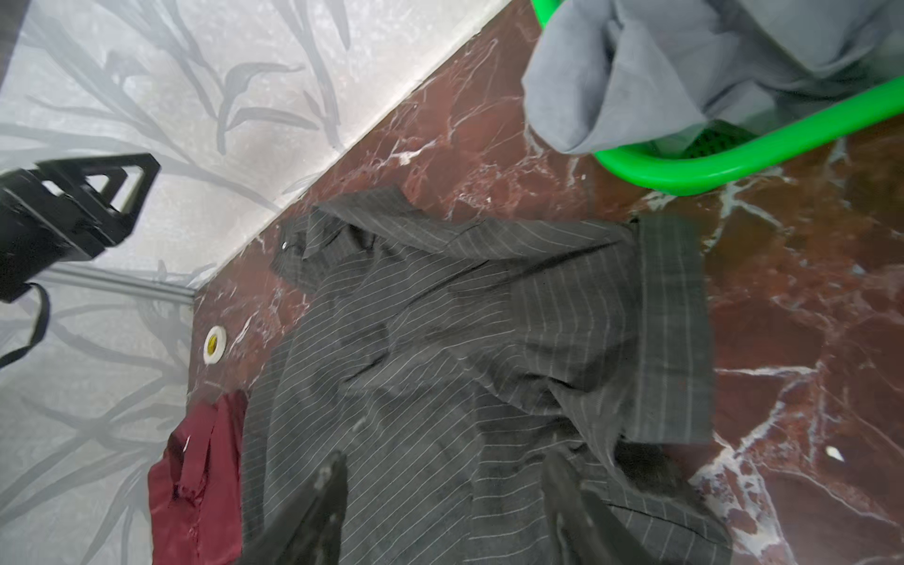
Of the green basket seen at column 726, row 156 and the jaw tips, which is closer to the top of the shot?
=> the green basket seen at column 726, row 156
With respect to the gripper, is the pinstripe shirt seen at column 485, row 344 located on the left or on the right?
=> right
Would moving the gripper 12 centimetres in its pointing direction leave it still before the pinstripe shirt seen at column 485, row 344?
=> yep
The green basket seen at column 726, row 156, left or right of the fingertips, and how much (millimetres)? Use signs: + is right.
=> 161
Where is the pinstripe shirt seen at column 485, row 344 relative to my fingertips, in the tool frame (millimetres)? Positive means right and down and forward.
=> 41, 80, 162
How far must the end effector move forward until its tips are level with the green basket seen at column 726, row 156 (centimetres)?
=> 12.3
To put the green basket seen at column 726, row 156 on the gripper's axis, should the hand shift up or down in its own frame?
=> up
